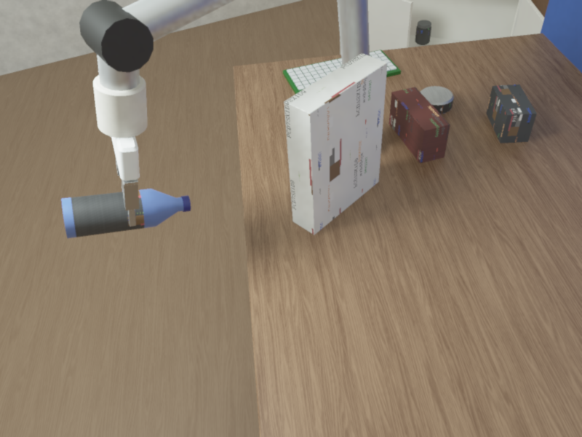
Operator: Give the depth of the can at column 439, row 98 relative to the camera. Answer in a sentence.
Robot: The can at column 439, row 98 appears at a camera distance of 1.340 m.
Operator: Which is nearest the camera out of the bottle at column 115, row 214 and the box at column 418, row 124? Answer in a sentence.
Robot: Between the bottle at column 115, row 214 and the box at column 418, row 124, the one closer to the camera is the bottle.
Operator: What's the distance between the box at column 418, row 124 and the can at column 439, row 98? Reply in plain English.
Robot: Straight-line distance, the box at column 418, row 124 to the can at column 439, row 98: 0.207 m.
